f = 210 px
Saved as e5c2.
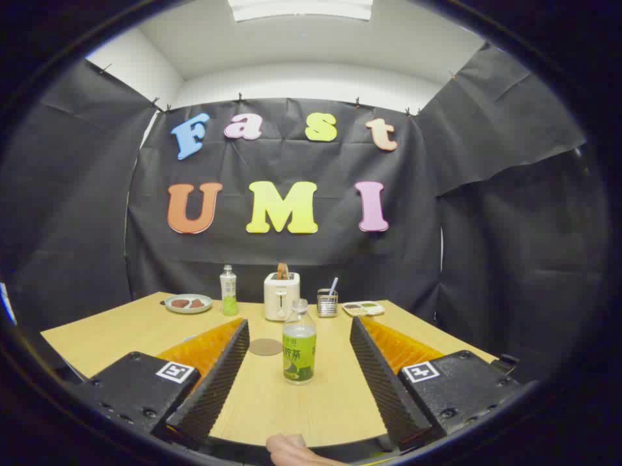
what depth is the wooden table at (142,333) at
0.359 meters
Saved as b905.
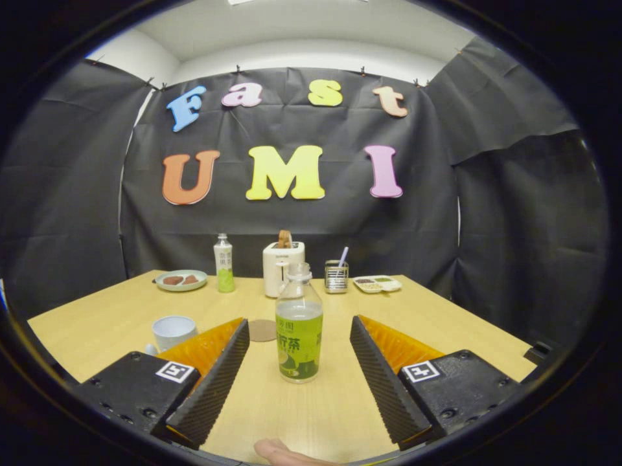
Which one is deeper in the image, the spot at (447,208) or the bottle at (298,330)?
the spot at (447,208)
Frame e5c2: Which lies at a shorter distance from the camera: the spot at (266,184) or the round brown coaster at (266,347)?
the round brown coaster at (266,347)
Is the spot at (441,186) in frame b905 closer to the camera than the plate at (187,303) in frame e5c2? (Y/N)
N
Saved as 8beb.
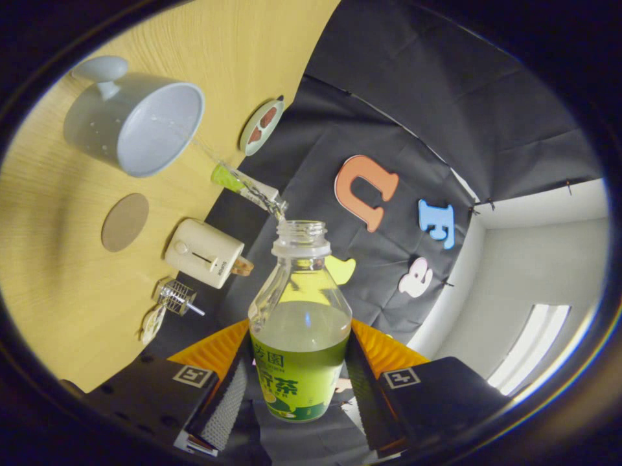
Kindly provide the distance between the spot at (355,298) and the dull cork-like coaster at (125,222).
0.915 meters
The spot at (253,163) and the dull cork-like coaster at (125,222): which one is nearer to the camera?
the dull cork-like coaster at (125,222)
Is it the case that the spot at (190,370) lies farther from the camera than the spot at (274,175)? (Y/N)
N
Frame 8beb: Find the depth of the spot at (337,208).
0.820 meters
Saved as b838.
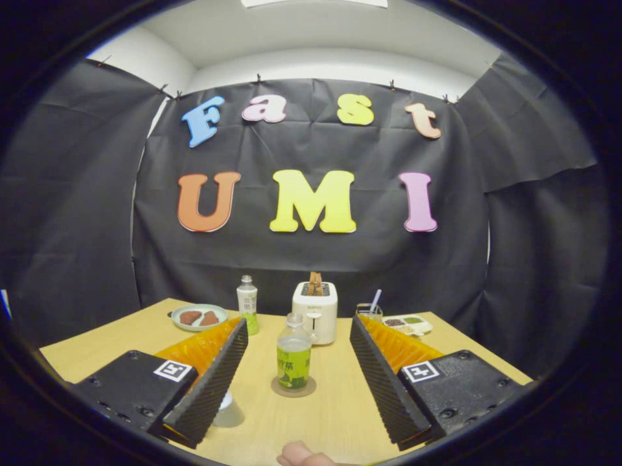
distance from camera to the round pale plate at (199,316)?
0.597 meters
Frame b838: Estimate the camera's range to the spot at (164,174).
0.827 meters
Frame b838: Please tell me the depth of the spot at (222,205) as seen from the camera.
0.824 meters
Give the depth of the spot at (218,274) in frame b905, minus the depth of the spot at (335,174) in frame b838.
-0.224 meters
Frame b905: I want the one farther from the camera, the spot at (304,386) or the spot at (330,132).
the spot at (330,132)
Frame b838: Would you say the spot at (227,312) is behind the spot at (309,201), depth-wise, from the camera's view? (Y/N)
N
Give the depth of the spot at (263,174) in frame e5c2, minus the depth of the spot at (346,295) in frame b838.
0.226 meters
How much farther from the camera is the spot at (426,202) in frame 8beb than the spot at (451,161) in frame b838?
0.200 meters
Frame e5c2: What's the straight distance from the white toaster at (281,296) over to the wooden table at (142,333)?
0.483 meters
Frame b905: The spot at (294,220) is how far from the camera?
0.874 meters
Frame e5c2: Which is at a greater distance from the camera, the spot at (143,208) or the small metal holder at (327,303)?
the spot at (143,208)
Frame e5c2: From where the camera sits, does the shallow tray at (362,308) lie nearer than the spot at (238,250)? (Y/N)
Y
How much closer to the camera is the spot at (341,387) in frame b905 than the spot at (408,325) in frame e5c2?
0.366 meters
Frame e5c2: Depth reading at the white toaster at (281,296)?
0.665 meters
